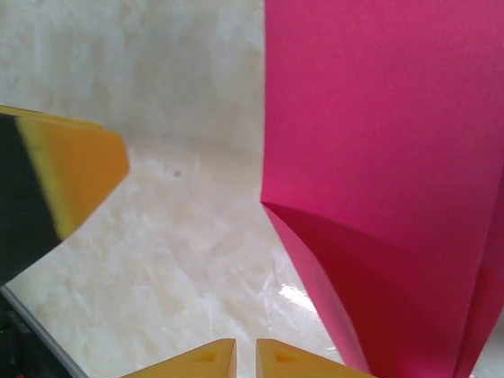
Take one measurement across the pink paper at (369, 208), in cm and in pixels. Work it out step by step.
Real size ~ 8.3 cm
Edge pixels: (265, 206), (494, 211)
Apparent size = sqrt((494 - 265)**2 + (211 - 206)**2) = 229 px
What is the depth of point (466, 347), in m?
0.106
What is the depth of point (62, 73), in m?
0.259
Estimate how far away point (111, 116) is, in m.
0.224
